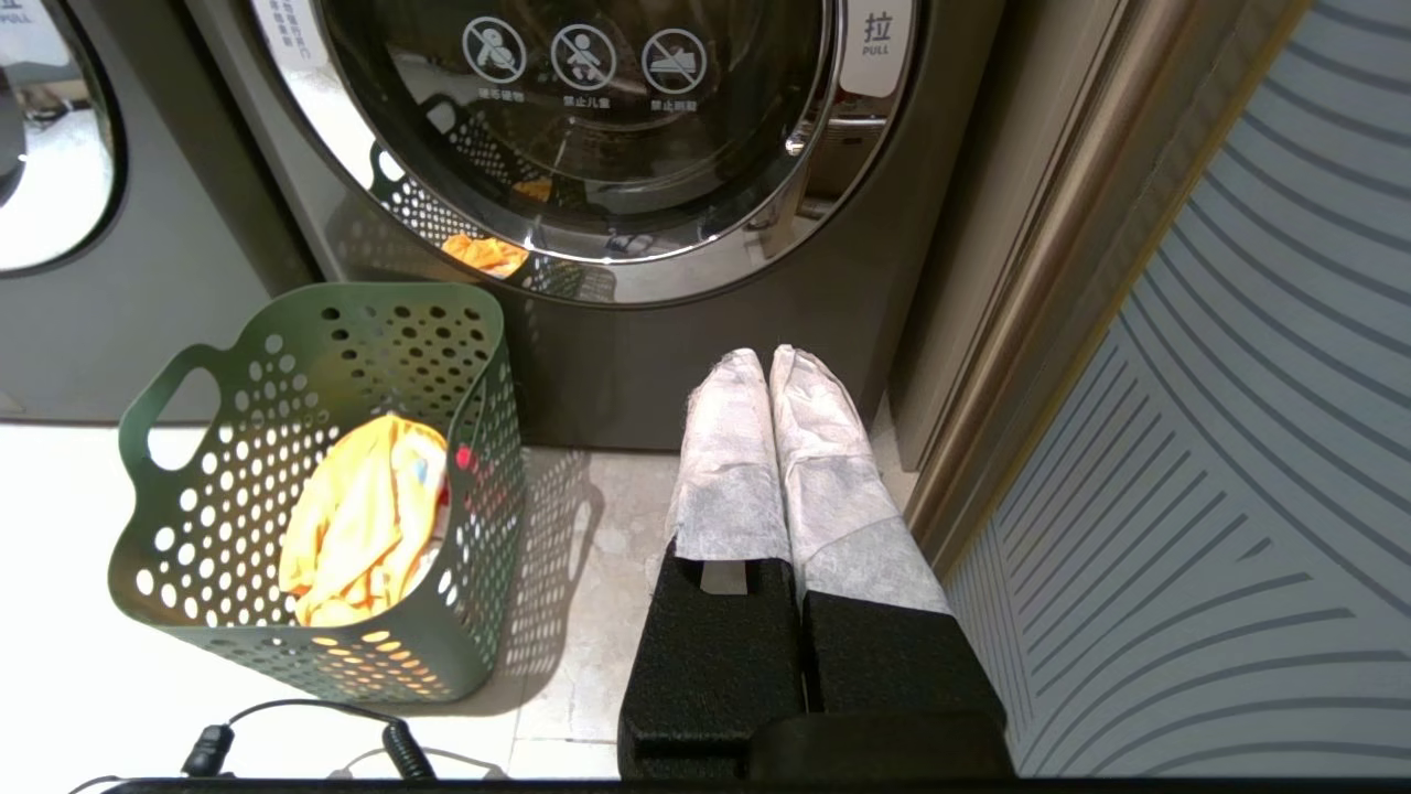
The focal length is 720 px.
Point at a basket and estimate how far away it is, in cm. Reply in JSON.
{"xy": [355, 351], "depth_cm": 80.1}
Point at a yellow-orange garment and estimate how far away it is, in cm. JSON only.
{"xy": [365, 511], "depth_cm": 75.4}
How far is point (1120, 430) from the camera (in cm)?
29.6
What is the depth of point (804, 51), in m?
0.560
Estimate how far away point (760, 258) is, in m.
0.693
